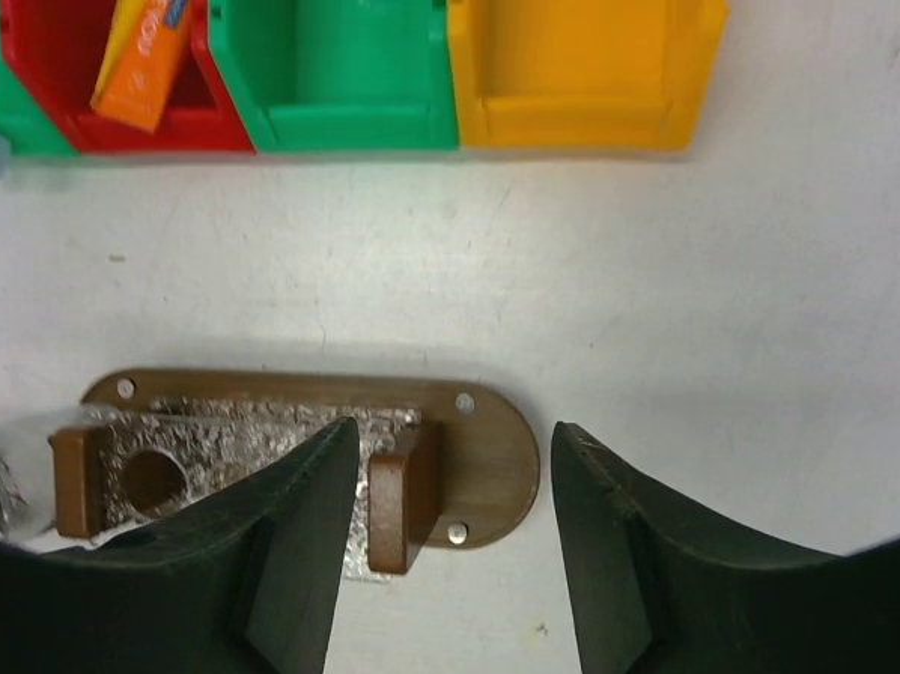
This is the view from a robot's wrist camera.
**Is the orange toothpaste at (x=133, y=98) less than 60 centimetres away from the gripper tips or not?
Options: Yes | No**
Yes

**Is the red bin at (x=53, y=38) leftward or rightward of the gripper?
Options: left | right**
left

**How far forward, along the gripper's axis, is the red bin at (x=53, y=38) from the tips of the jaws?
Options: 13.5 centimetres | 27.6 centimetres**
27.6 centimetres

